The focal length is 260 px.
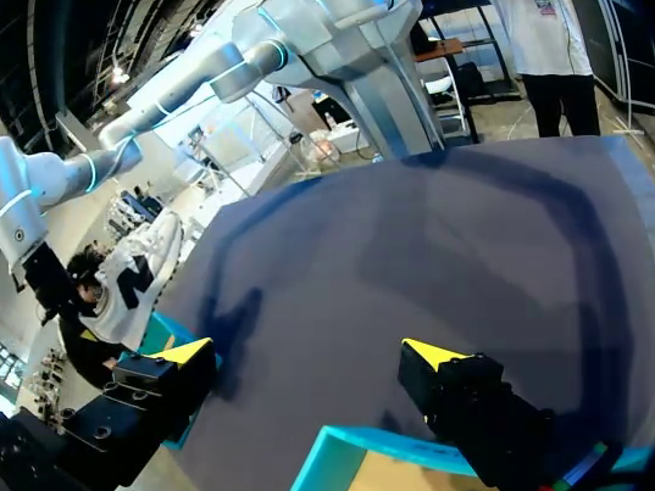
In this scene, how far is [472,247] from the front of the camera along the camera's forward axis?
405mm

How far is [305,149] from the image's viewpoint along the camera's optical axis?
2.685m

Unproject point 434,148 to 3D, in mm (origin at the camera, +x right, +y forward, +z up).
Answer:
(466, 985, 415)

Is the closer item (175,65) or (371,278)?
(371,278)

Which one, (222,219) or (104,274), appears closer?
(104,274)

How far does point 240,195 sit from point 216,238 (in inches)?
86.62

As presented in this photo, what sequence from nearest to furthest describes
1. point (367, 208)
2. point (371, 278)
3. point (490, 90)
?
point (371, 278)
point (367, 208)
point (490, 90)

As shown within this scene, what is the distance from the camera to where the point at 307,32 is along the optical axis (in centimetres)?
54.6

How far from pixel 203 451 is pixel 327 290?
483mm

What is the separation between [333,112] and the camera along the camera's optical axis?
8.376 feet

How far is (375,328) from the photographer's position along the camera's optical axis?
0.418 metres

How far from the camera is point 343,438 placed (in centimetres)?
20.2

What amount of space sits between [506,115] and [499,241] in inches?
83.17

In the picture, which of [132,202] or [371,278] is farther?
[132,202]

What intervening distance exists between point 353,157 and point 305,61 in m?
1.791

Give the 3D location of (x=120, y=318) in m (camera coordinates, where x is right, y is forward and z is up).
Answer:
(-0.344, 0.316, -0.124)

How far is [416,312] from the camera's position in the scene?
0.395 metres

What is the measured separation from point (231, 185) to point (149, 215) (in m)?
2.241

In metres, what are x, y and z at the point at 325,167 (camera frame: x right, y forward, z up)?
(-0.019, 2.607, 0.813)

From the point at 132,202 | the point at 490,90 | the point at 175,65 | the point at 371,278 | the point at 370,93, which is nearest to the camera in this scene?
the point at 371,278

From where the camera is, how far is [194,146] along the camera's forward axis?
3.470 metres

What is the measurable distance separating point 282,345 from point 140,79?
634.2cm

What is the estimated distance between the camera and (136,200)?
399.6 cm
